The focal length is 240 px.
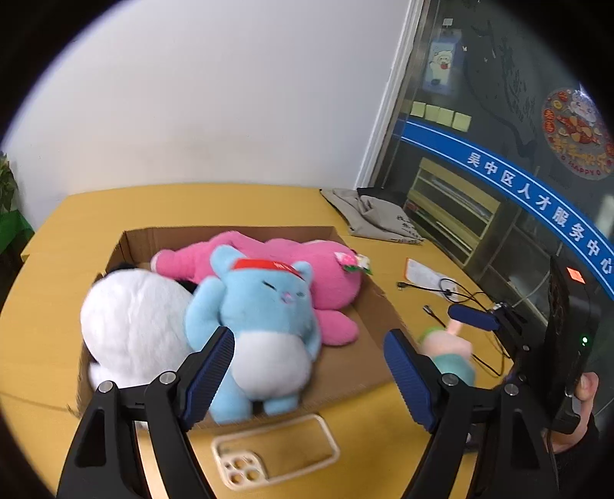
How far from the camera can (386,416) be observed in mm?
288

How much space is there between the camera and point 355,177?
3.478 feet

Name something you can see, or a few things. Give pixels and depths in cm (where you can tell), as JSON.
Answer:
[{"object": "clear phone case", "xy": [272, 457]}, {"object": "blue plush", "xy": [264, 330], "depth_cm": 22.4}, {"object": "open cardboard box", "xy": [360, 369], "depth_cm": 34.7}, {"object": "pink plush", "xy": [290, 258]}, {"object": "white plush", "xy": [130, 326], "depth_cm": 17.0}, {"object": "white paper", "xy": [422, 273], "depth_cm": 63.4}]

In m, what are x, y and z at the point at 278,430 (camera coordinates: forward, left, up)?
(0.242, 0.037, -0.210)

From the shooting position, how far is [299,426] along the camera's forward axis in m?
0.253

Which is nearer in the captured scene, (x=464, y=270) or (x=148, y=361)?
(x=148, y=361)

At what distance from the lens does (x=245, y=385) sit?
0.204 meters

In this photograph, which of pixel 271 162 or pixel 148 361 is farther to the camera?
pixel 271 162

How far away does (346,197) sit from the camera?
0.881 meters

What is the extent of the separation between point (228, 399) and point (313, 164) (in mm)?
922

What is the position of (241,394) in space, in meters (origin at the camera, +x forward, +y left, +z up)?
(0.207, 0.068, -0.133)

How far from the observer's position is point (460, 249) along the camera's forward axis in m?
0.768

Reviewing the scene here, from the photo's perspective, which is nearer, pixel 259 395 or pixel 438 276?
pixel 259 395

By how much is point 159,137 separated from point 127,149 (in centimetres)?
12.8

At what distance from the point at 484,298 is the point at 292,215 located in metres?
0.711

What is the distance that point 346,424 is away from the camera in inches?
10.64

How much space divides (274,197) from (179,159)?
387 mm

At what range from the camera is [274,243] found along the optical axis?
0.399 metres
